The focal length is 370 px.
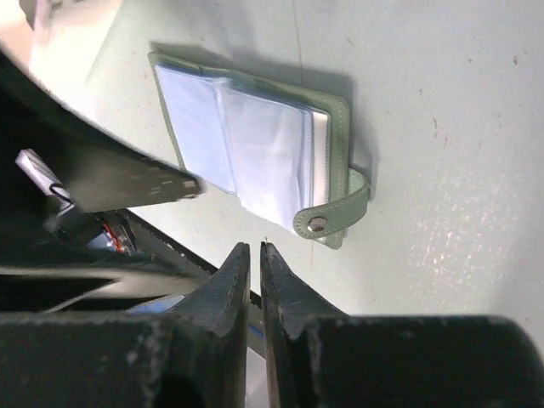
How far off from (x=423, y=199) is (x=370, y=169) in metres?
0.030

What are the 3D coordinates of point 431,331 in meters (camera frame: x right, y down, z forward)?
(0.015, 0.012, 0.034)

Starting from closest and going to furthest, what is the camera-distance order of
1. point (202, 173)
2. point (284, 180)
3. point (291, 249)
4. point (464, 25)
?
point (464, 25), point (284, 180), point (291, 249), point (202, 173)

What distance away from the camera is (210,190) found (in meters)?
0.316

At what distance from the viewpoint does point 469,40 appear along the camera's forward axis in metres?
0.129

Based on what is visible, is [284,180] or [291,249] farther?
[291,249]

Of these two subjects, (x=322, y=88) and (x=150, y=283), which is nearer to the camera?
(x=150, y=283)

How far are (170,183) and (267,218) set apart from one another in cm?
8.7

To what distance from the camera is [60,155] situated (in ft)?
0.591

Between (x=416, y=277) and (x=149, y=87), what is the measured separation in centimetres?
23.5

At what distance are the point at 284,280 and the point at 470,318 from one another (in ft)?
0.223

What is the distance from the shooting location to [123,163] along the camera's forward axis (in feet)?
0.610

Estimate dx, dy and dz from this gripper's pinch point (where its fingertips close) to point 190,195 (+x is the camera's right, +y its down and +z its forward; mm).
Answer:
(-39, -22, 57)

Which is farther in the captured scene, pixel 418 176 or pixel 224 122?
pixel 224 122

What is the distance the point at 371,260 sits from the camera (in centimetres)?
23.1

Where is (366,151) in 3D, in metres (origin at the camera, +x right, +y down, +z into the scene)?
(0.047, -0.026, 0.185)

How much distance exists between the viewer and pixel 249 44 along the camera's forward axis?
193 millimetres

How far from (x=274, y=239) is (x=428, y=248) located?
0.416 ft

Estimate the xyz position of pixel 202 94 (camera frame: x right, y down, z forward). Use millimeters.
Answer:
(-46, -72, 238)

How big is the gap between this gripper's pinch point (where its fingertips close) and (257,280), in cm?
21.5

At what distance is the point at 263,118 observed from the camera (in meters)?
0.208

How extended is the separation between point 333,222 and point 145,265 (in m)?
0.094

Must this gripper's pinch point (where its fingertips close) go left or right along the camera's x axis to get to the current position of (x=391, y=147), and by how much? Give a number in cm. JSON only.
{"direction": "right", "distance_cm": 6.3}

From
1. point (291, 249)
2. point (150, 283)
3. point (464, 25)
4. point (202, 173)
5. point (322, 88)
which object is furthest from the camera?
point (202, 173)

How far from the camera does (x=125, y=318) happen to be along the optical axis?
1.35 inches

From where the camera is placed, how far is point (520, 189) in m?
0.148

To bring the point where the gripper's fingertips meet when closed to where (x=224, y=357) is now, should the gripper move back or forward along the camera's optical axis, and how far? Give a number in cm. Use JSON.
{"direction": "back", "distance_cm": 9.8}
